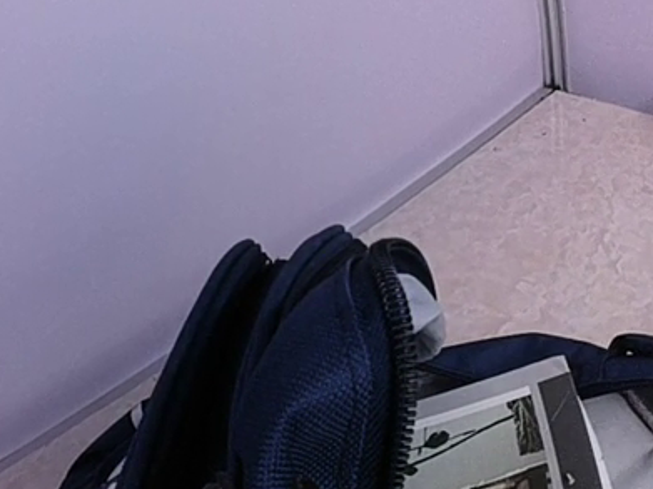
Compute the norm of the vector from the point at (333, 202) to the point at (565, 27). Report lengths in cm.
Estimated: 51.2 cm.

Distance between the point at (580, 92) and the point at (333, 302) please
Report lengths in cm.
Around 93.9 cm.

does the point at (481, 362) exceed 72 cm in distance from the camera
Nope

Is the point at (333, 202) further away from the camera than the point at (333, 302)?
Yep

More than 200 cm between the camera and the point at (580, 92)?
Nope

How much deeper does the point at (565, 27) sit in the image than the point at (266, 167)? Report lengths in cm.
Estimated 25.1 cm.

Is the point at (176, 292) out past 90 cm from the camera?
Nope

